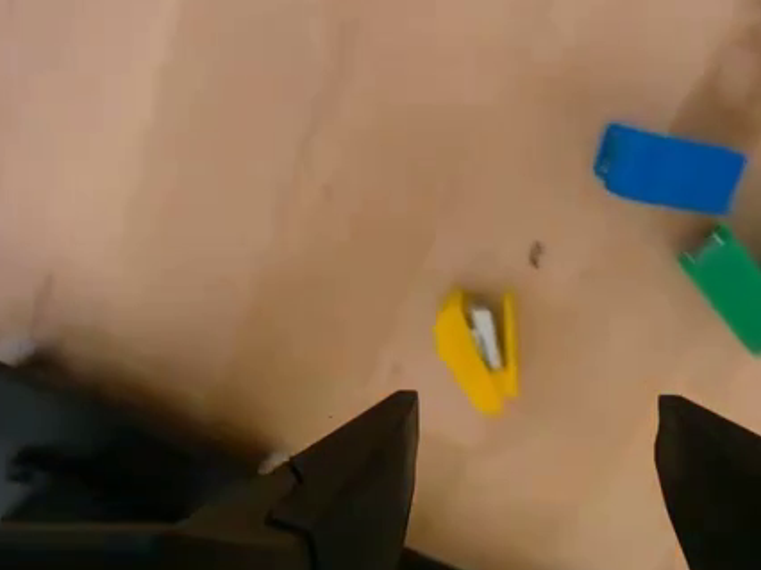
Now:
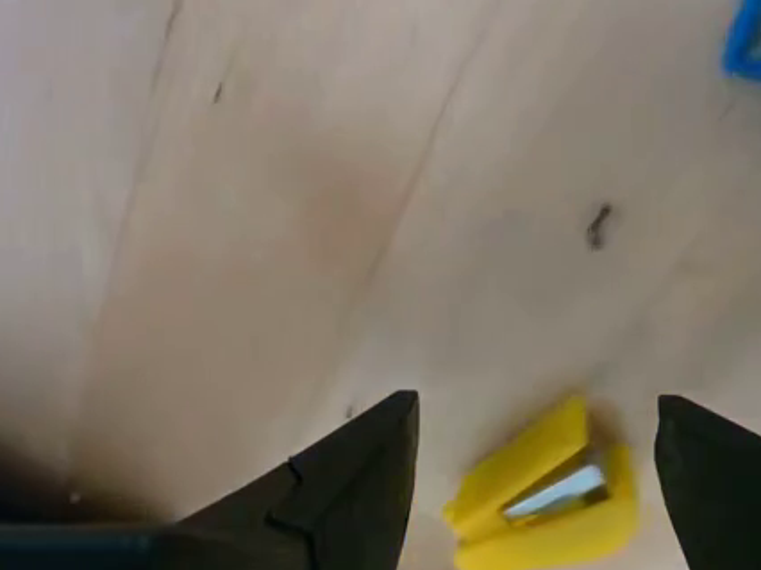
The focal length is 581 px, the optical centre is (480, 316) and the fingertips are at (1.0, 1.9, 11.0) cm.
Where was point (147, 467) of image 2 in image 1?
[268, 410]
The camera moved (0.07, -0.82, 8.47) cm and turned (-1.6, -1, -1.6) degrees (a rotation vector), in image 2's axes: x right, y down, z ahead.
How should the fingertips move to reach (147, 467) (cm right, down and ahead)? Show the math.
Same point in image 1: (268, 410)
Lens distortion: small
Corrected for the turn = (268, 410) rotated by (1.6, 1, 1.6) degrees = (278, 387)
Parallax in x = 278 − 147 = 131 px
Pixels from centre = 278 − 480 = -202 px
Depth = (focal length × move right − pixels from centre × move ahead) ÷ parallax = (581 × 0.07 − (-202) × 8.47) ÷ 131 = (40.67 − (-1710.94)) ÷ 131 = 1751.61 ÷ 131 = 13.4 cm
Right of the camera = (x − centre x) × depth ÷ focal length = (147 − 480) × 13.4 ÷ 581 = -7.7 cm
Down from the camera = (y − centre y) × depth ÷ focal length = (467 − 316) × 13.4 ÷ 581 = 3.5 cm
From the fingertips = (right, down, depth) − fingertips = (-7.7, 3.5, 13.4) − (1.0, 1.9, 11.0) = (-8.7, 1.6, 2.4) cm
Between the fingers? no
